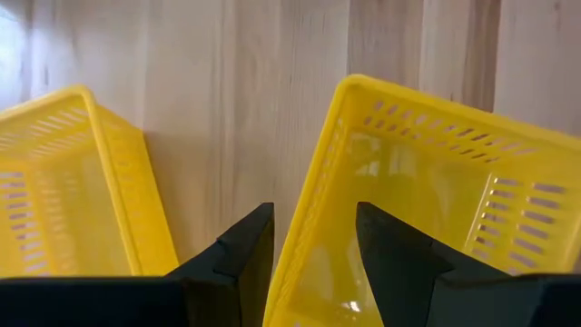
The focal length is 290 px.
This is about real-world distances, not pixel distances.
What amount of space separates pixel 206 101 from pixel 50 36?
125 millimetres

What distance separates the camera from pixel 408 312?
70 millimetres

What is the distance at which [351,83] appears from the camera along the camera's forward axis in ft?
0.424

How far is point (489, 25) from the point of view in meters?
0.173

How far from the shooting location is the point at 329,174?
0.589ft

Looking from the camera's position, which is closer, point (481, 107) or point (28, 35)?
point (481, 107)

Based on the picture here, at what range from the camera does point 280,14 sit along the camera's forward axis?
0.612 feet

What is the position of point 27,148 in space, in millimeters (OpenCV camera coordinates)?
(-162, -11, 178)

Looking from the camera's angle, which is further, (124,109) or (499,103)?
(124,109)

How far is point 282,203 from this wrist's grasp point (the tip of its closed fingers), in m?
0.080

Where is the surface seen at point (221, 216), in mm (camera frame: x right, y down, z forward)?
(-47, 33, 193)

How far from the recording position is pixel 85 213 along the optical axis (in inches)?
7.89

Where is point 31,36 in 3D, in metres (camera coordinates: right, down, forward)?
(-0.186, -0.092, 0.207)

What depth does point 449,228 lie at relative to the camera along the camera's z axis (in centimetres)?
17.6

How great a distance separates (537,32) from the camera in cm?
17.0

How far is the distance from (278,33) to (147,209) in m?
0.137

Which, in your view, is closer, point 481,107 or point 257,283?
point 257,283

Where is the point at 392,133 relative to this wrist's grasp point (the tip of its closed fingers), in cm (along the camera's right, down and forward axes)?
(4.9, -3.9, 6.3)

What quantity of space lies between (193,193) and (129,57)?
0.103 m

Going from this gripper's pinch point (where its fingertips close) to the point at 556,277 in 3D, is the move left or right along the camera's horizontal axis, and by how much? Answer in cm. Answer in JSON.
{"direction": "right", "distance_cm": 2.2}

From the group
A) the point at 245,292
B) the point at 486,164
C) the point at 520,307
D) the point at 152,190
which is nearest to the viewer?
the point at 520,307

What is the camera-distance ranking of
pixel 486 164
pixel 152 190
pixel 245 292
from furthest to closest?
pixel 152 190, pixel 486 164, pixel 245 292

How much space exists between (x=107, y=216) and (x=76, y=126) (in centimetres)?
6.3

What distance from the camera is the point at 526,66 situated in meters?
0.171

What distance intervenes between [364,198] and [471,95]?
0.088 meters

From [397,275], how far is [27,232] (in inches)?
9.55

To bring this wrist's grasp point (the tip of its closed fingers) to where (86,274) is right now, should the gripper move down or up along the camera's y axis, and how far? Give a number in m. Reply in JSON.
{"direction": "down", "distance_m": 0.056}
